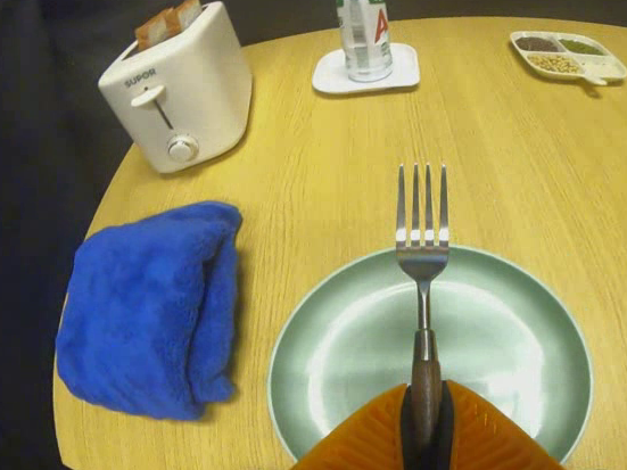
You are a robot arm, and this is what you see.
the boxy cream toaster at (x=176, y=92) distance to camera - 31.8 centimeters.
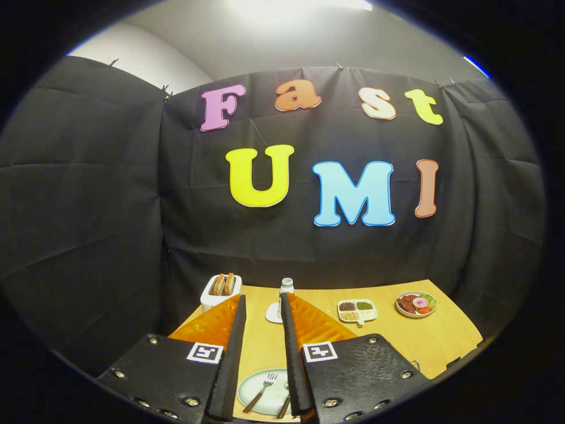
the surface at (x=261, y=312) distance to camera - 64.4 centimeters.
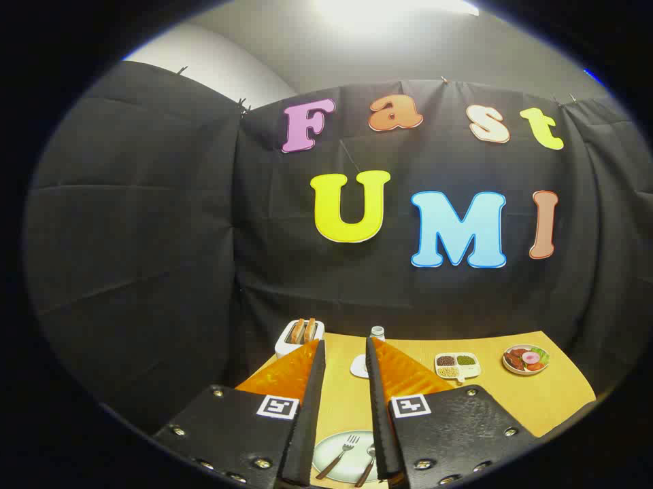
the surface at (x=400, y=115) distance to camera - 76.1 centimeters.
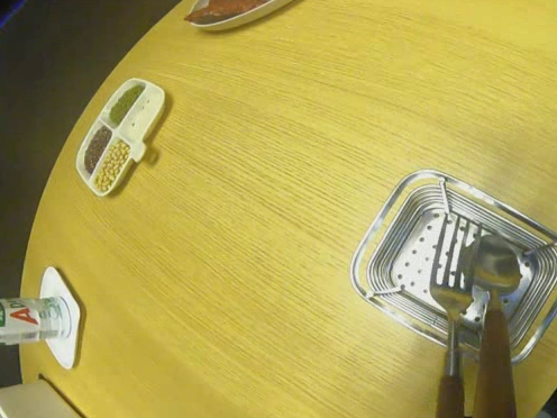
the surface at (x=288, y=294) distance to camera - 29.7 centimeters.
